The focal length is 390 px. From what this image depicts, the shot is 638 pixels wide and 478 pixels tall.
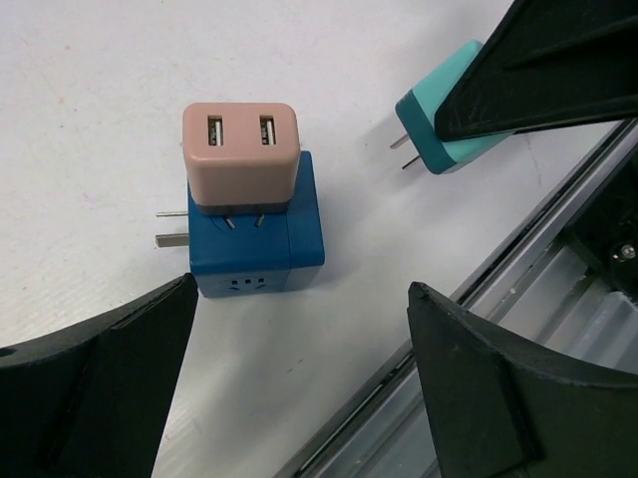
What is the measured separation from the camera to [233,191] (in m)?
0.149

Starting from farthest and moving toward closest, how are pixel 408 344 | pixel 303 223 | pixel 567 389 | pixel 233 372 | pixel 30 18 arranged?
pixel 30 18, pixel 408 344, pixel 233 372, pixel 303 223, pixel 567 389

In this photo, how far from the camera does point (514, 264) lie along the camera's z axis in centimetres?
25.4

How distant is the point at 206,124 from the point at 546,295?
23.2 centimetres

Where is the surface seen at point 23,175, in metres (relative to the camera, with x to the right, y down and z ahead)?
(-0.167, -0.037, 0.219)

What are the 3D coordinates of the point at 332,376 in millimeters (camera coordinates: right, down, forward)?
(8, 74, 214)

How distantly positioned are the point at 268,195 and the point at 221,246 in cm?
3.1

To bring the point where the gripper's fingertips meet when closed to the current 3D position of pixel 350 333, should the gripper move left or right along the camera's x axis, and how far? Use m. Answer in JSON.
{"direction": "right", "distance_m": 0.025}

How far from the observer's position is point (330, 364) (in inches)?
8.49

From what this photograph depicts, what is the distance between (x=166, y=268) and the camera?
8.53 inches

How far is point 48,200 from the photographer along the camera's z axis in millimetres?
217

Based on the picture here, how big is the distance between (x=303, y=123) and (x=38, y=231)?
169mm

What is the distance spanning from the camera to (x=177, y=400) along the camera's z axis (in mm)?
197

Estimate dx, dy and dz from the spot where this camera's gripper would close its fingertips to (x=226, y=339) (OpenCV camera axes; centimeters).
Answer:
(-4.3, 3.5, 6.1)

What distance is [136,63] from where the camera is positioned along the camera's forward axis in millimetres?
256

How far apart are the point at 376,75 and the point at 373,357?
201 mm

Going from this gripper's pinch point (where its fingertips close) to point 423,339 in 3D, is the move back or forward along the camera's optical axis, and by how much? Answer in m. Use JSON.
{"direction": "back", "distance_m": 0.020}

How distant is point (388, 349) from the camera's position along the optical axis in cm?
22.4

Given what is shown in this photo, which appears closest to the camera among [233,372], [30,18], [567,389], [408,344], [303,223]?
[567,389]

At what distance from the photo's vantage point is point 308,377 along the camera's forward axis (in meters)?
0.211

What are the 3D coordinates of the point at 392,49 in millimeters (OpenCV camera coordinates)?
(58, -149, 300)

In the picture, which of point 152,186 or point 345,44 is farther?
point 345,44

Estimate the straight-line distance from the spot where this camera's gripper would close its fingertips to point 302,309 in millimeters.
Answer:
76

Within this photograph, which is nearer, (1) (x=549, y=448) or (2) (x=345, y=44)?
(1) (x=549, y=448)

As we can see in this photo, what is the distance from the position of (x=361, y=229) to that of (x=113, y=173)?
0.153 m

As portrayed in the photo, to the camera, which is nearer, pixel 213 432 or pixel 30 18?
pixel 213 432

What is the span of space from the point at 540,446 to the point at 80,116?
0.275 m
